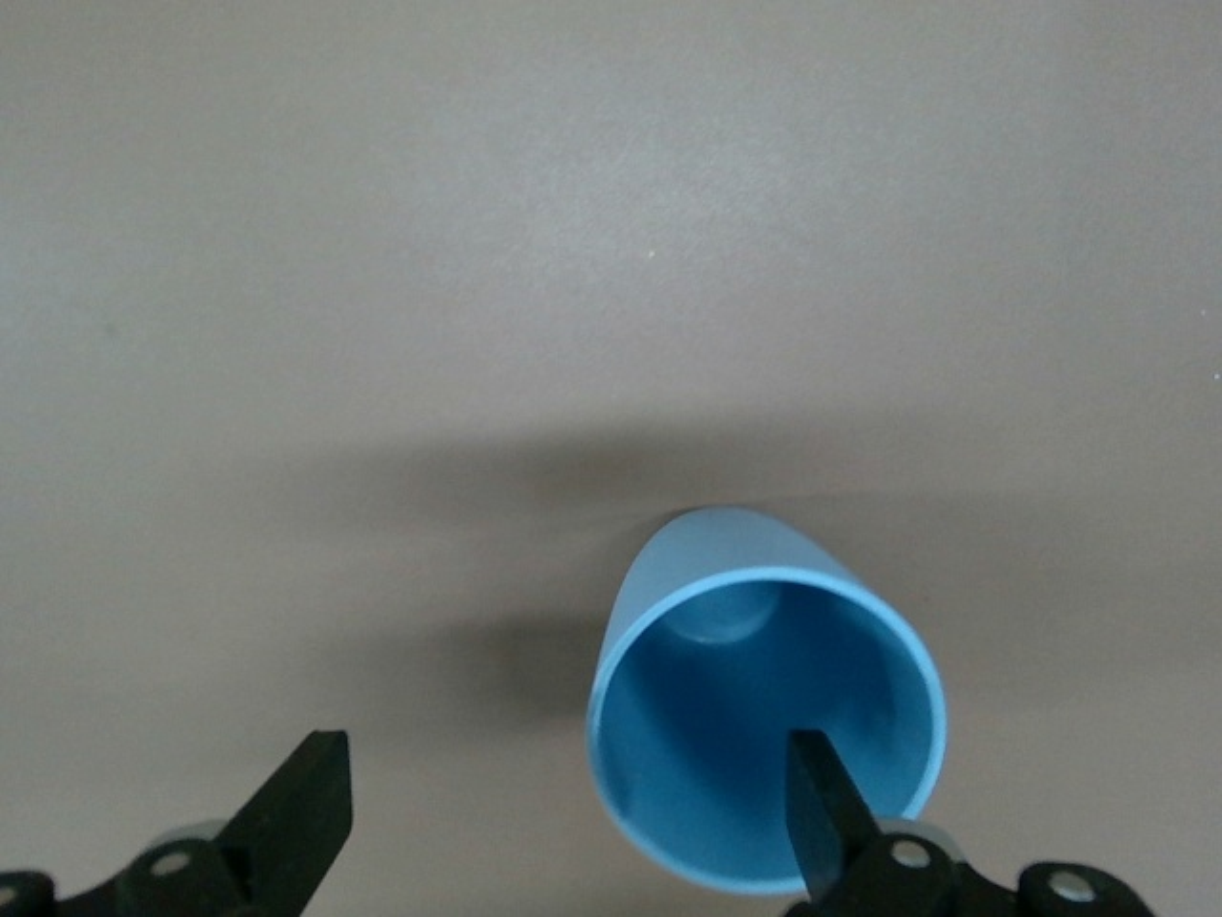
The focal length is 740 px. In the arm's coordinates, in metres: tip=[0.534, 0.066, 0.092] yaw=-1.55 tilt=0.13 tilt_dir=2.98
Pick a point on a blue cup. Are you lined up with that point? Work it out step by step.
Blue cup: at (745, 639)
Spot straight below the gripper: (594, 583)
Gap right in the picture ~ 0.054 m
Gap up in the picture ~ -0.021 m
Picture right, in the arm's axes = (cos(yaw), sin(yaw)) = (cos(-1.55), sin(-1.55)) = (0.021, -1.000)
Picture up, in the arm's axes = (-sin(yaw), cos(yaw)) = (1.000, 0.021)
Move = gap right * picture right + gap up * picture up = 0.054 * (0.021, -1.000) + (-0.021) * (1.000, 0.021) = (-0.020, -0.054) m
Goal = tip + move = (0.534, 0.066) + (-0.020, -0.054) = (0.514, 0.012) m
Length of the move = sqrt((-0.020)**2 + (-0.054)**2) = 0.058 m
Lined up (within 0.02 m)? 0.058 >= 0.02, so no
